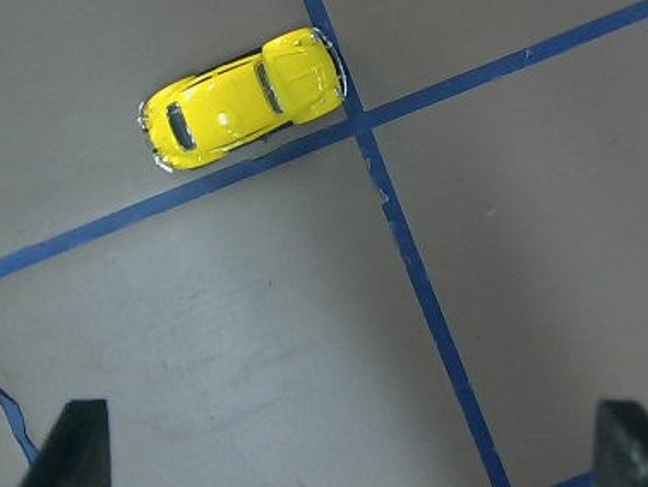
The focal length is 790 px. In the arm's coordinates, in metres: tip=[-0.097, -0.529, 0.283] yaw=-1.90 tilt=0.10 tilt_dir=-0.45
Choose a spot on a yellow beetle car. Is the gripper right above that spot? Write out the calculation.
Yellow beetle car: pixel (288, 83)
Where the gripper would land: (305, 228)
Gap right in the picture: about -0.007 m
Gap up in the picture: about 0.080 m
Picture right, in the arm's axes = (cos(yaw), sin(yaw)) = (cos(-1.90), sin(-1.90)) = (-0.323, -0.946)
Picture up, in the arm's axes = (-sin(yaw), cos(yaw)) = (0.946, -0.323)
Move = gap right * picture right + gap up * picture up = -0.007 * (-0.323, -0.946) + 0.080 * (0.946, -0.323) = (0.078, -0.019) m
New position = tip + move = (-0.097, -0.529) + (0.078, -0.019) = (-0.019, -0.548) m
Length of the move = sqrt(0.078^2 + (-0.019)^2) = 0.080 m
Lined up (within 0.02 m)? 0.080 >= 0.02, so no
